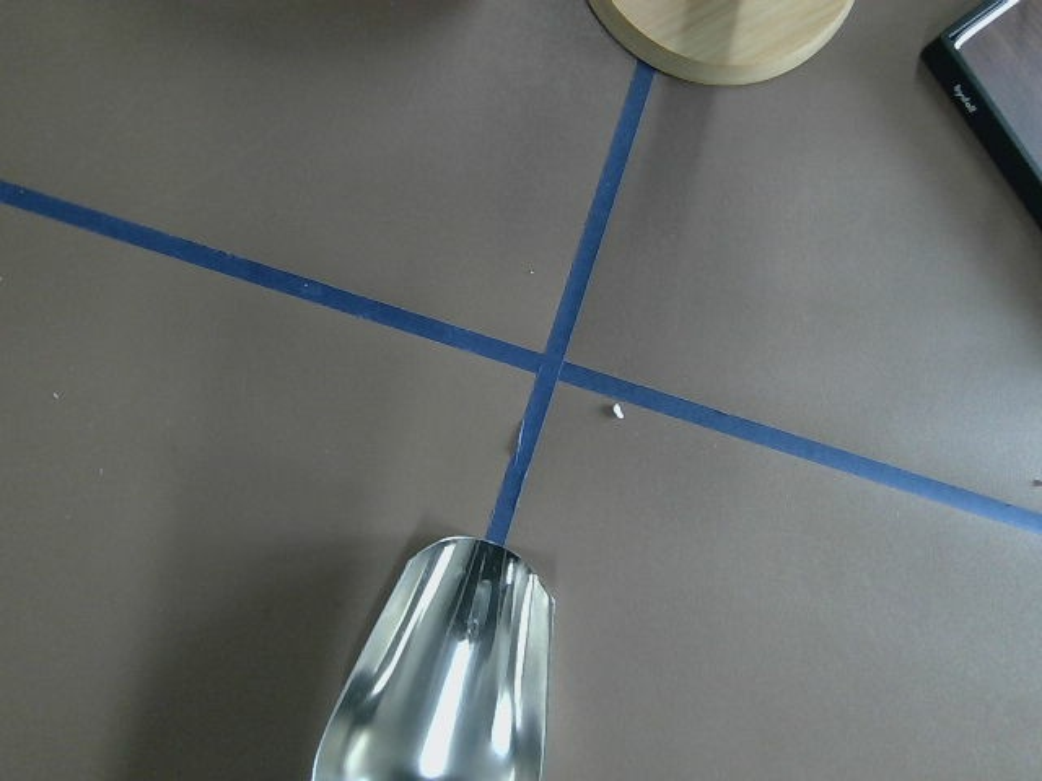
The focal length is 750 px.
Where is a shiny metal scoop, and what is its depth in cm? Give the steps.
Position in the image: (443, 700)
Opposite edges: (361, 657), (548, 668)
Apparent size = sqrt((548 - 361)**2 + (668 - 657)**2) = 187 px
True size ~ 8.6 cm
Distance from the camera = focal length * true size / apparent size = 750 * 8.6 / 187 = 34.5 cm
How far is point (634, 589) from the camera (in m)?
0.366
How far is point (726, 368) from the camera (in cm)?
37.2
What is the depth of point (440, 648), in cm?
33.5
